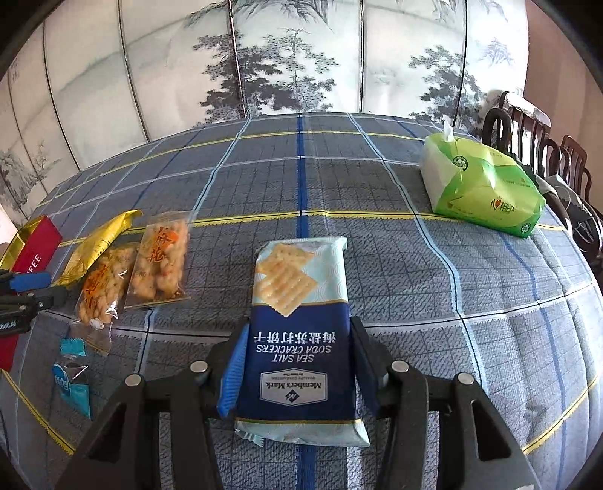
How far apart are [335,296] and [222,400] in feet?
0.245

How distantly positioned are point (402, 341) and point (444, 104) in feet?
3.815

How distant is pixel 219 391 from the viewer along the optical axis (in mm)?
65

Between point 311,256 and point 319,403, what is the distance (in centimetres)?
8.1

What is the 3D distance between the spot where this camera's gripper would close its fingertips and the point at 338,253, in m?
0.048

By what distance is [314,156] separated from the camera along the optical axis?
10.48 inches

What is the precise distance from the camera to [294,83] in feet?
2.306

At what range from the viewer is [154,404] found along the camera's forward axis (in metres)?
0.058

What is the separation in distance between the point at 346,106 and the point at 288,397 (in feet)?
3.390

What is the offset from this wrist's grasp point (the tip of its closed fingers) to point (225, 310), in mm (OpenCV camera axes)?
(-45, -6, 8)

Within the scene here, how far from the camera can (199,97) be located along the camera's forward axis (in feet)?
2.280

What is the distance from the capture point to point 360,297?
13.5 centimetres

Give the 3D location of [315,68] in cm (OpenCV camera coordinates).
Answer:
(7.0, -73.6, 66.1)

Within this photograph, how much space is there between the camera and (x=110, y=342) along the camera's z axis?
0.119m

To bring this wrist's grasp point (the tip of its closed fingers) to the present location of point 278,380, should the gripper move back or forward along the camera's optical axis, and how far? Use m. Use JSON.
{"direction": "back", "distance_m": 0.038}

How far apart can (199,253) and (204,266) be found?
1.6 centimetres

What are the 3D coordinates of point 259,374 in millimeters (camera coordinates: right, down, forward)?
(-17, 51, 94)

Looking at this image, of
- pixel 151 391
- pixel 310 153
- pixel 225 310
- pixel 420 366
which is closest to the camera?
pixel 151 391

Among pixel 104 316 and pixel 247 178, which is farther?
pixel 247 178

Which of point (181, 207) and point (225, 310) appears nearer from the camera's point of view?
point (225, 310)

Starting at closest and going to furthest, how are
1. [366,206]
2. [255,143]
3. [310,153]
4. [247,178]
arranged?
1. [366,206]
2. [247,178]
3. [310,153]
4. [255,143]

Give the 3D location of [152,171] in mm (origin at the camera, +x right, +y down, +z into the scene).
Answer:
(-227, -140, 292)

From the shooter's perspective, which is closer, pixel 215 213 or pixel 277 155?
pixel 215 213

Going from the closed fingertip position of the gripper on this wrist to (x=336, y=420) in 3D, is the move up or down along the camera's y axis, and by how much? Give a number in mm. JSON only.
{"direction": "down", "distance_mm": 29}

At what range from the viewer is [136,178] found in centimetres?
28.5

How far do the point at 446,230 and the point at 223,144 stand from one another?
0.330 metres

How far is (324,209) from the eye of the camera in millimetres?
195
